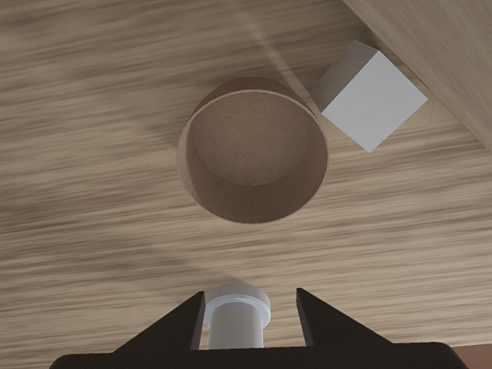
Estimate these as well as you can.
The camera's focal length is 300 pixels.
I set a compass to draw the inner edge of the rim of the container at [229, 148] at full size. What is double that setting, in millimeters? 114
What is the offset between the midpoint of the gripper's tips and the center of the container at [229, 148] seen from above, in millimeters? 3
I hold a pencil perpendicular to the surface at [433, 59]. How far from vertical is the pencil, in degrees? 15
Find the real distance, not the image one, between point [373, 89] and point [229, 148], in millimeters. 132
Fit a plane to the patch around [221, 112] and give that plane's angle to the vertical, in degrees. 90
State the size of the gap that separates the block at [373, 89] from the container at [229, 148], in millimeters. 4
